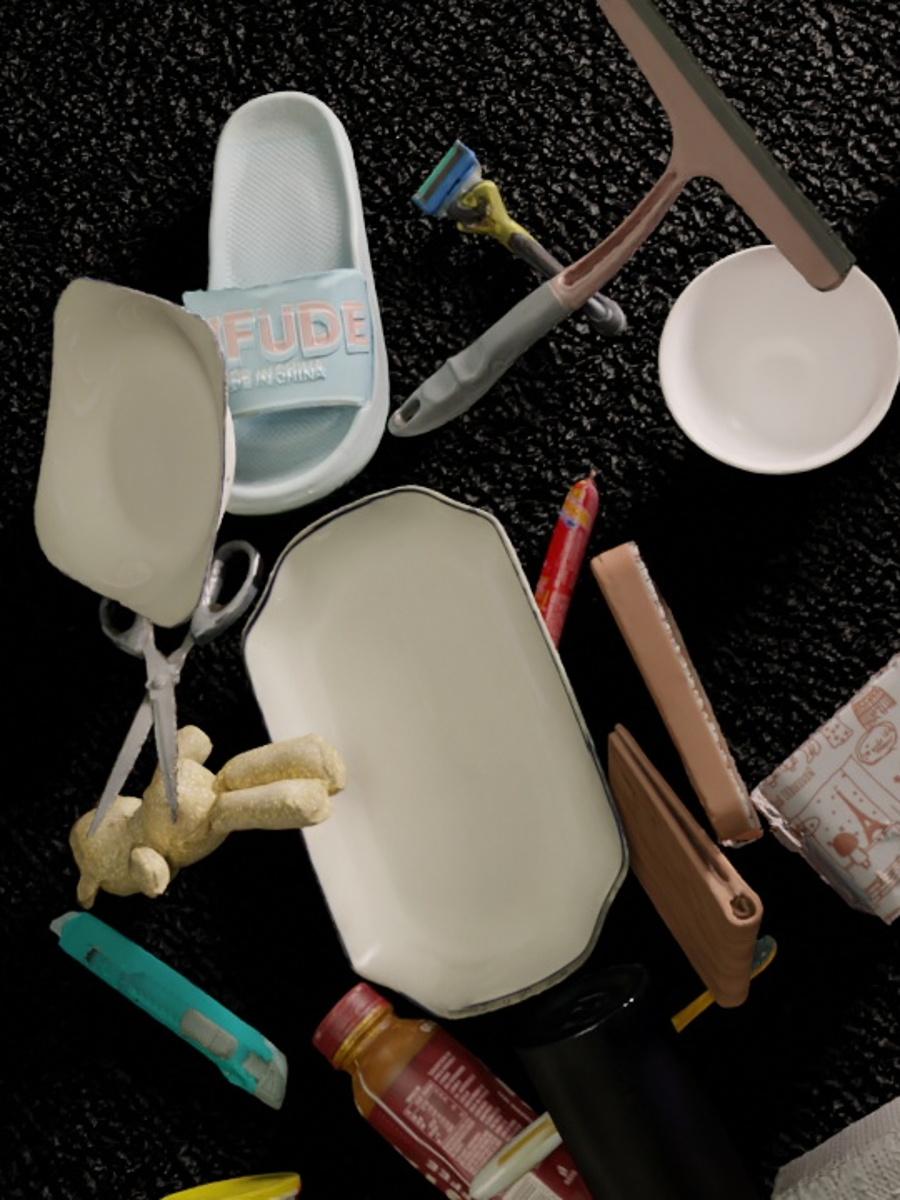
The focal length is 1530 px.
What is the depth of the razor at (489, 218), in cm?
83.4
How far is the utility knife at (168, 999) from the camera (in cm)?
79.2
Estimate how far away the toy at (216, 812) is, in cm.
77.0
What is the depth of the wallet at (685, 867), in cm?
71.5
